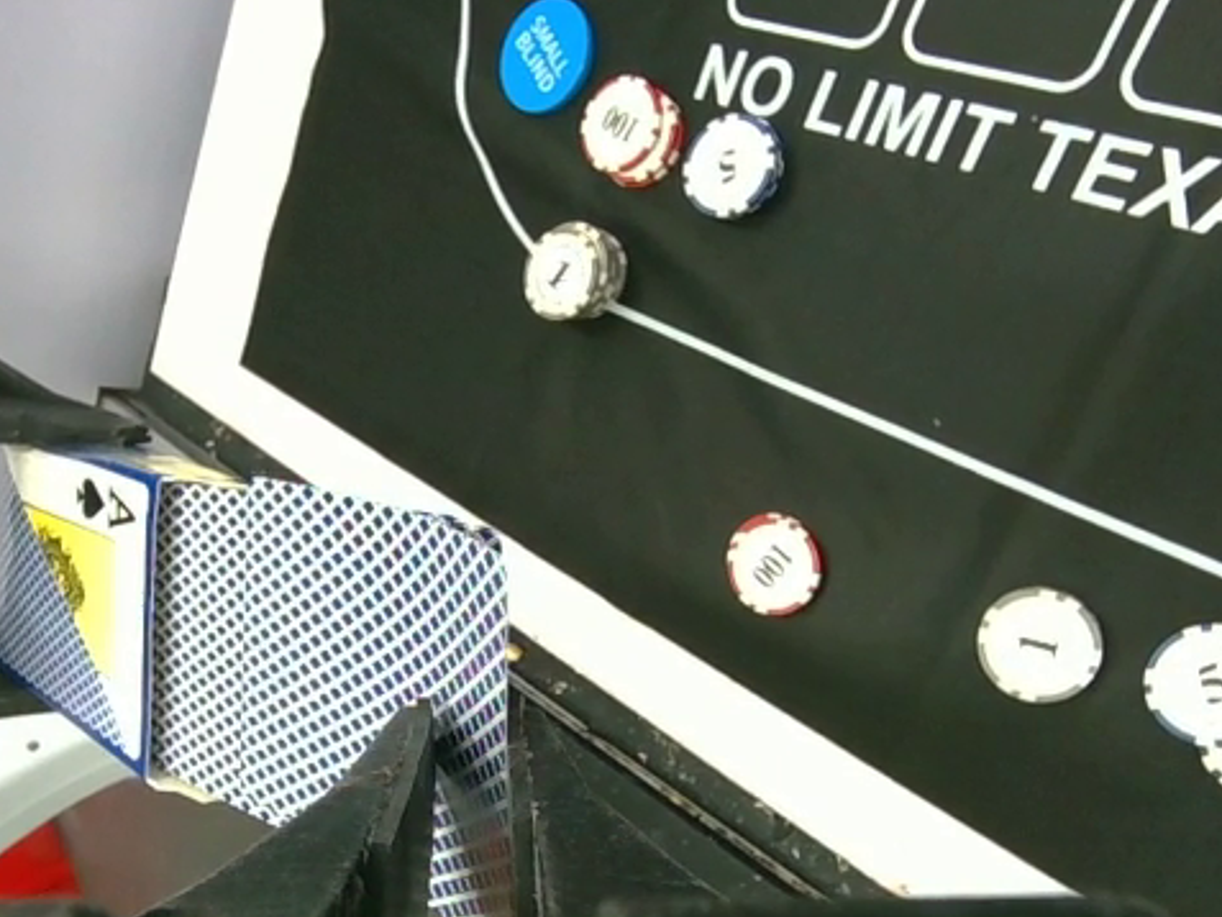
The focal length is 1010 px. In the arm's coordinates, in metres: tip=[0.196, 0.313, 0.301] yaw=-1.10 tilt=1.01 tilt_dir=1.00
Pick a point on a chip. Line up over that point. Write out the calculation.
Chip: pixel (1218, 687)
Spot straight below the gripper: (470, 730)
Error right in the image: about 0.076 m
Error up in the image: about -0.020 m (as if seen from straight overhead; perspective puts the point's pixel above the landing spot)
Image right, in the arm's axes = (cos(yaw), sin(yaw)) = (cos(-1.10), sin(-1.10)) = (0.454, -0.891)
Image up, in the arm's axes = (-sin(yaw), cos(yaw)) = (0.891, 0.454)
Move = error right * image right + error up * image up = 0.076 * (0.454, -0.891) + (-0.020) * (0.891, 0.454) = (0.017, -0.077) m
New position = tip + move = (0.196, 0.313) + (0.017, -0.077) = (0.213, 0.236) m
Length of the move = sqrt(0.017^2 + (-0.077)^2) = 0.079 m
Lined up before the move (within 0.02 m)? 0.079 >= 0.02, so no
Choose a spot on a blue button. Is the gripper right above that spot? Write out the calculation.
Blue button: pixel (546, 52)
Spot straight below the gripper: (470, 730)
Error right in the image: about -0.184 m (as if seen from straight overhead; perspective puts the point's pixel right of the landing spot)
Error up in the image: about 0.256 m
Image right, in the arm's axes = (cos(yaw), sin(yaw)) = (cos(-1.10), sin(-1.10)) = (0.454, -0.891)
Image up, in the arm's axes = (-sin(yaw), cos(yaw)) = (0.891, 0.454)
Move = error right * image right + error up * image up = -0.184 * (0.454, -0.891) + 0.256 * (0.891, 0.454) = (0.145, 0.280) m
New position = tip + move = (0.196, 0.313) + (0.145, 0.280) = (0.341, 0.593) m
Length of the move = sqrt(0.145^2 + 0.280^2) = 0.315 m
Lined up (within 0.02 m)? 0.315 >= 0.02, so no
